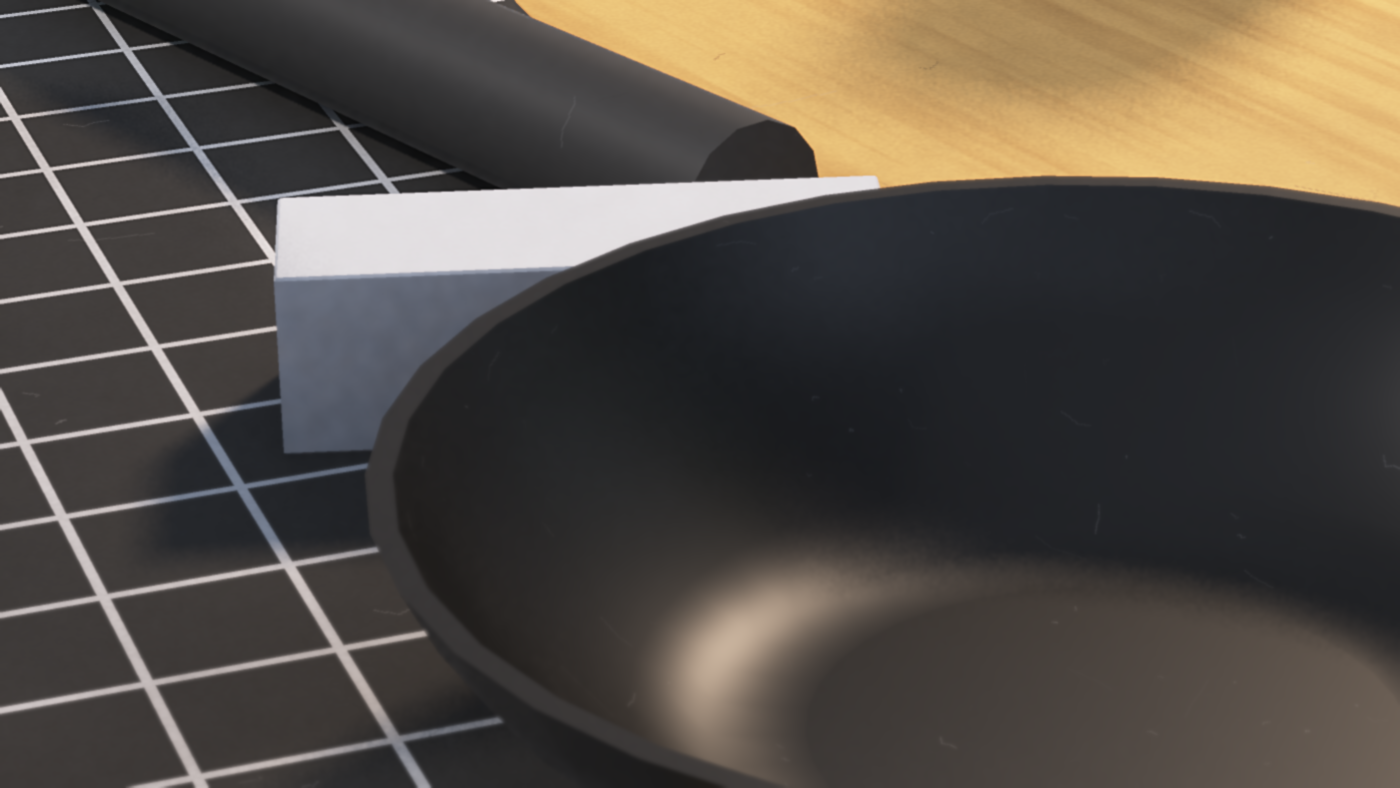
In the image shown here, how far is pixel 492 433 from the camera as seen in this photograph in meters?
0.49

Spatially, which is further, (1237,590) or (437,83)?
(437,83)

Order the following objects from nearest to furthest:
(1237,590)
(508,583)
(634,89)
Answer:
(508,583) → (1237,590) → (634,89)

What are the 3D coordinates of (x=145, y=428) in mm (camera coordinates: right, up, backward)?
(-73, -5, -556)

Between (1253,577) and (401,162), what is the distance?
0.600 ft

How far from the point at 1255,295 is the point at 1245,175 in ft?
0.37

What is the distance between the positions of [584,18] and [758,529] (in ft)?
0.69

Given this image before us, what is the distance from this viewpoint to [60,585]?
51.6 centimetres

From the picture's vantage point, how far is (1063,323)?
20.77 inches

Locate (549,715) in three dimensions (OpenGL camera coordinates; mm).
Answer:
(-15, -31, -409)

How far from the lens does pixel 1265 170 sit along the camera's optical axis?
2.087ft

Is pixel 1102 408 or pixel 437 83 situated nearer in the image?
pixel 1102 408

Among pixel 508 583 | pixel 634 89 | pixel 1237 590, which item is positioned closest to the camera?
pixel 508 583

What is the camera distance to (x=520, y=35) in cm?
61.5

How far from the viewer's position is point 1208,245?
0.53 metres

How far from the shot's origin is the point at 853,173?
2.090 feet

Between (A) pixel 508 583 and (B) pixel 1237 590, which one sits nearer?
(A) pixel 508 583

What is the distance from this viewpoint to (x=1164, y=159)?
641mm

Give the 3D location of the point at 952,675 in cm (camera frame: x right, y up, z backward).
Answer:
(2.9, -3.2, -48.4)

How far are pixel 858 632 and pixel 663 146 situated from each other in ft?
0.37

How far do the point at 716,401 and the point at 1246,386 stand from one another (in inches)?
2.60

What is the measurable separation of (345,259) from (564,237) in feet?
0.09

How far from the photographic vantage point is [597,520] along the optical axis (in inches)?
19.38
